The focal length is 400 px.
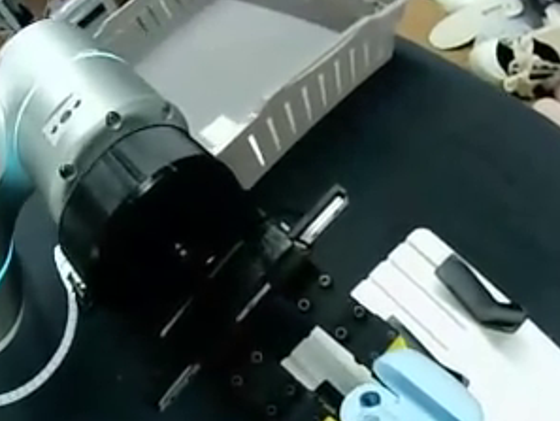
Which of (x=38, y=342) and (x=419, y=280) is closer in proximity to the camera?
(x=419, y=280)

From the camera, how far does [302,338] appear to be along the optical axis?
0.898 ft

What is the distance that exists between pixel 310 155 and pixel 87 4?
2.713 meters

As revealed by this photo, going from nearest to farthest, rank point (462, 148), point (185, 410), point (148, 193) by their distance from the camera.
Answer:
point (148, 193) → point (185, 410) → point (462, 148)

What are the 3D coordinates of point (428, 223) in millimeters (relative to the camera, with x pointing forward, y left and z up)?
(297, -116, -9)

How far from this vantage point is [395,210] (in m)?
0.310

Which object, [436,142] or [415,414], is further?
[436,142]

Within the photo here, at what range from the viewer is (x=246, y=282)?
17.3cm

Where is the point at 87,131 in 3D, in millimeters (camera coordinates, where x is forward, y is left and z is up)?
(185, 99, 43)

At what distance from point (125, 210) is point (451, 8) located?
0.865 m

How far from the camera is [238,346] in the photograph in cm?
16.5

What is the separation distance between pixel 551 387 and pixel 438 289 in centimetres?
11.1

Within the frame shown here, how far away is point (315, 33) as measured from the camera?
0.446m

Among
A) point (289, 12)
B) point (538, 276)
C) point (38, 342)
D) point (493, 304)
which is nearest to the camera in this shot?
point (493, 304)

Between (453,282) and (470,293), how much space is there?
0.014 meters

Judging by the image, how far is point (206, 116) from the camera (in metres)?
0.426

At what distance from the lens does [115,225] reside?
4.60 inches

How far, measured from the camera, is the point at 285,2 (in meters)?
0.465

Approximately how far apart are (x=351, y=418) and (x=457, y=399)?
0.134 ft

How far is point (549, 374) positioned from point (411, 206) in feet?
0.555

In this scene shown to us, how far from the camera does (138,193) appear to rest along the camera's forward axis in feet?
0.387

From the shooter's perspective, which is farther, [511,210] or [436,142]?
[436,142]

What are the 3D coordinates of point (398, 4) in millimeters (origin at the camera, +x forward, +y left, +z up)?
(324, -97, 195)
